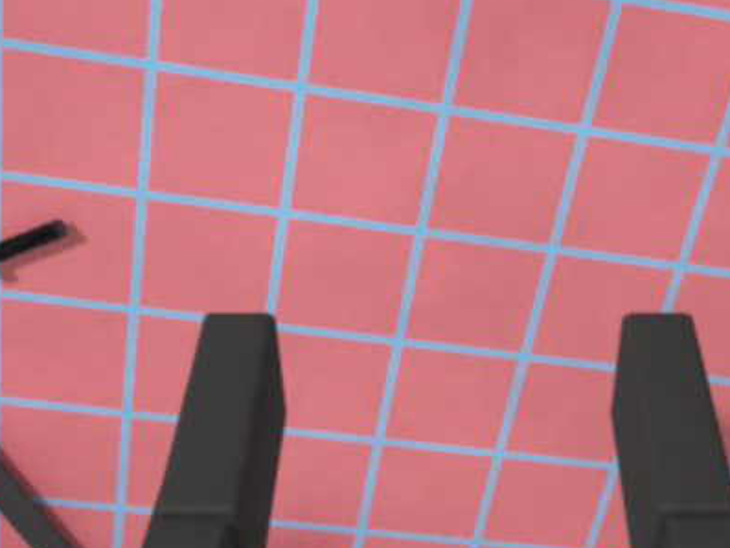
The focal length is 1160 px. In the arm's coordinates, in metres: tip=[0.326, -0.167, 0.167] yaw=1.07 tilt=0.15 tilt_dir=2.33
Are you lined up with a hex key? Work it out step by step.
Hex key: at (19, 508)
Spot straight below the gripper: (426, 36)
Error right in the image ≈ -0.090 m
Error up in the image ≈ -0.109 m
Image right, in the arm's axes = (cos(yaw), sin(yaw)) = (cos(1.07), sin(1.07)) = (0.480, 0.877)
Image up, in the arm's axes = (-sin(yaw), cos(yaw)) = (-0.877, 0.480)
Move = error right × image right + error up × image up = -0.090 × (0.480, 0.877) + (-0.109) × (-0.877, 0.480) = (0.052, -0.131) m
Target = tip + move = (0.326, -0.167) + (0.052, -0.131) = (0.378, -0.298) m
Length of the move = √(0.052² + (-0.131)²) = 0.141 m
Lined up (within 0.02 m)? 0.141 ≥ 0.02, so no
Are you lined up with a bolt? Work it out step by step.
Bolt: at (10, 247)
Spot straight below the gripper: (426, 36)
Error right in the image ≈ -0.081 m
Error up in the image ≈ -0.041 m
Image right, in the arm's axes = (cos(yaw), sin(yaw)) = (cos(1.07), sin(1.07)) = (0.480, 0.877)
Image up, in the arm's axes = (-sin(yaw), cos(yaw)) = (-0.877, 0.480)
Move = error right × image right + error up × image up = -0.081 × (0.480, 0.877) + (-0.041) × (-0.877, 0.480) = (-0.003, -0.091) m
Target = tip + move = (0.326, -0.167) + (-0.003, -0.091) = (0.323, -0.258) m
Length of the move = √((-0.003)² + (-0.091)²) = 0.091 m
Lined up (within 0.02 m)? 0.091 ≥ 0.02, so no
